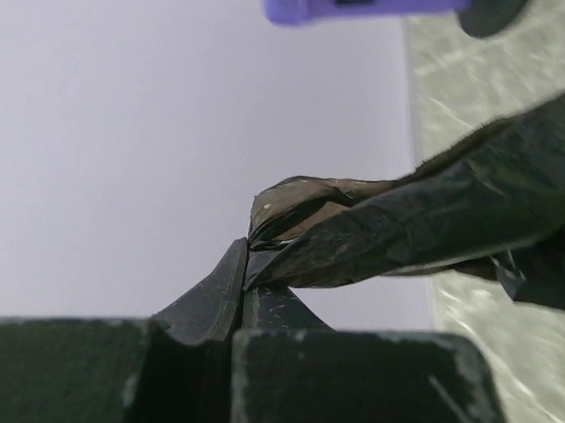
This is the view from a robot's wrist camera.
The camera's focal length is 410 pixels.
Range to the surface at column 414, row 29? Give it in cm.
roughly 64.6 centimeters
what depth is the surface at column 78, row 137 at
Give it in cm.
roughly 50.9 centimeters
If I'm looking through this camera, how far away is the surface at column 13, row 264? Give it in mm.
roughly 463 millimeters
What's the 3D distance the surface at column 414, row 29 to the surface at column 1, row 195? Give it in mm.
roughly 627 millimeters
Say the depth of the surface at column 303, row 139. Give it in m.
roughly 0.608 meters
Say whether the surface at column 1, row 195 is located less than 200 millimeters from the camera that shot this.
no
